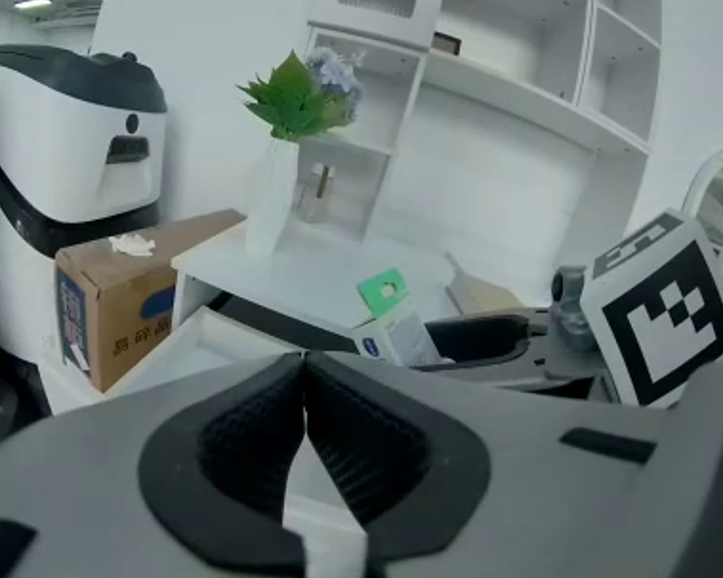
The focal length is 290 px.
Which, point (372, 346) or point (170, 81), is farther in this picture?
point (170, 81)

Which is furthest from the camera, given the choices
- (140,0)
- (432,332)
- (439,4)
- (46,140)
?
(140,0)

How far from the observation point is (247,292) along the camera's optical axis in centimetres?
39.4

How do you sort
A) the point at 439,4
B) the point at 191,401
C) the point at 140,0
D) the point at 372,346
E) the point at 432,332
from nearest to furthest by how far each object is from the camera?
the point at 191,401, the point at 372,346, the point at 432,332, the point at 439,4, the point at 140,0

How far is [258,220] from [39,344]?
70.8 cm

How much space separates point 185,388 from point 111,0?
1590 millimetres

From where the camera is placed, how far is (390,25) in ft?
1.598

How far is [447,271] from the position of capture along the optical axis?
79.4cm

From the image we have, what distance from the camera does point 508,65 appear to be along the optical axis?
2.376 feet

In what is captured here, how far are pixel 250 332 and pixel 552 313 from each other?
17.60 inches

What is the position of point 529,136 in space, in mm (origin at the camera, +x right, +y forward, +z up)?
(571, 823, 459)

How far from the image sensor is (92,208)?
0.471 meters

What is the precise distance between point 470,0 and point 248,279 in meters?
1.046

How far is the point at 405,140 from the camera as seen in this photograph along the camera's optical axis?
2.729 ft

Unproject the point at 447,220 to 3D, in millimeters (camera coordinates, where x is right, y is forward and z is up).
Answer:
(287, 941, 217)

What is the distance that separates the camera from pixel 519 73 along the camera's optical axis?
0.733 meters

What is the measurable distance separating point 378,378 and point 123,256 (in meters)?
0.562

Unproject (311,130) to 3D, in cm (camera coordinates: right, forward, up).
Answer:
(-7.4, 41.7, 25.7)

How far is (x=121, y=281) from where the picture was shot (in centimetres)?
38.6

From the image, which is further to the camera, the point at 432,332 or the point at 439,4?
the point at 439,4

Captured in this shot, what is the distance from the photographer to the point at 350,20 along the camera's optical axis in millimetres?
479

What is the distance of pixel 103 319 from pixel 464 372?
53.5 centimetres

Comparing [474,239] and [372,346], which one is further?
[474,239]
